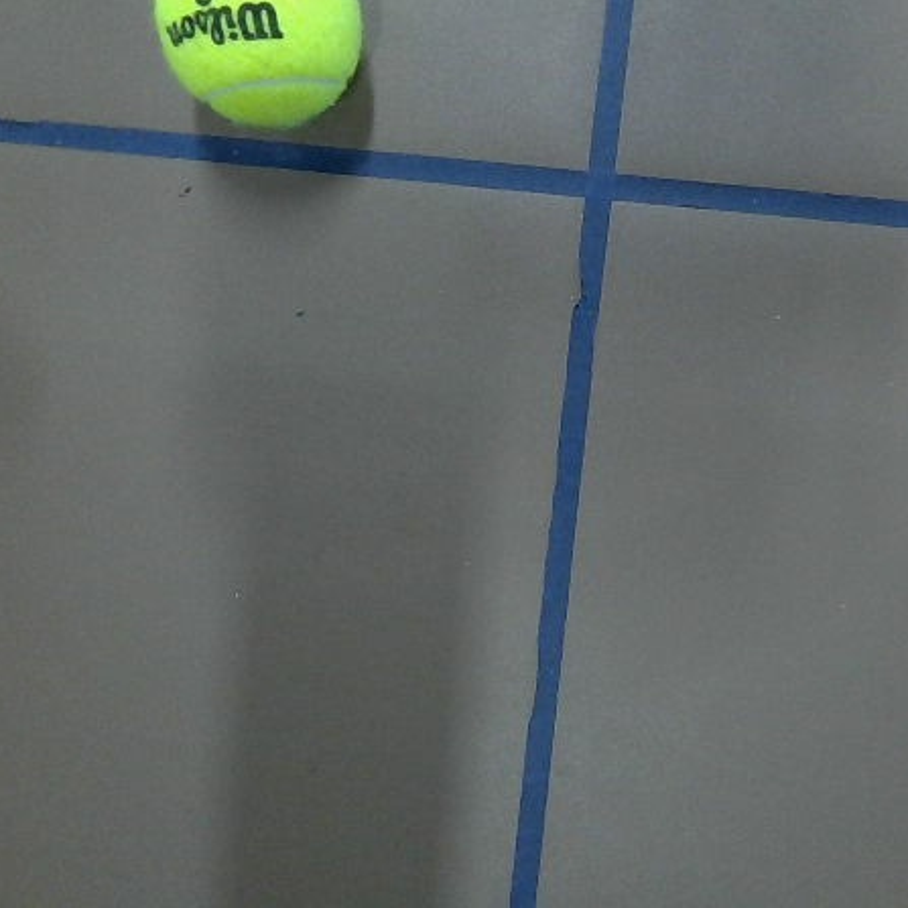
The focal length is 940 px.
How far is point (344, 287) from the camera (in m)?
0.361
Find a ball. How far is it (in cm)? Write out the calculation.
Location: (254, 9)
Edge pixels: (159, 31), (360, 31)
Size in the image = 360 - 159 = 201 px
Physical size ~ 6.5 cm
Distance from the camera = focal length * physical size / size in the image = 940 * 6.5 / 201 = 30.4 cm
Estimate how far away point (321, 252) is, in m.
0.361
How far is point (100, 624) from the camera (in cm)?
36.8
